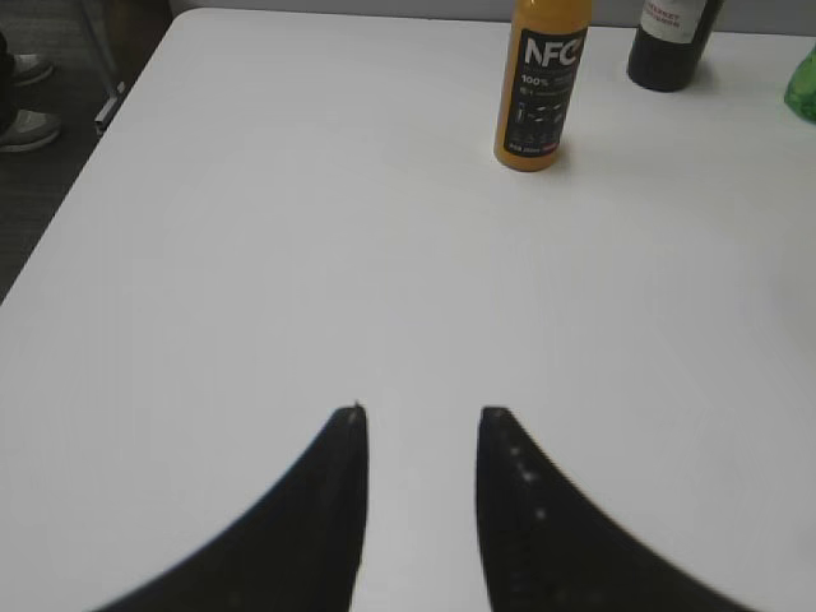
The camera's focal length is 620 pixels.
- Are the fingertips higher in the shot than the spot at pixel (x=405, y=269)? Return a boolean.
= false
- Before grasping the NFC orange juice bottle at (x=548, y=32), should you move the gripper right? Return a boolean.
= true
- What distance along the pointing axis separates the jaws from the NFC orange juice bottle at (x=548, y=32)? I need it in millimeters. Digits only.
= 354
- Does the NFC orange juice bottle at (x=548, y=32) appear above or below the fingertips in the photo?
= above
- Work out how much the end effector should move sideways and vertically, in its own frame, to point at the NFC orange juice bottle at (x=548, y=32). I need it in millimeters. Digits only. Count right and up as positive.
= (88, 85)
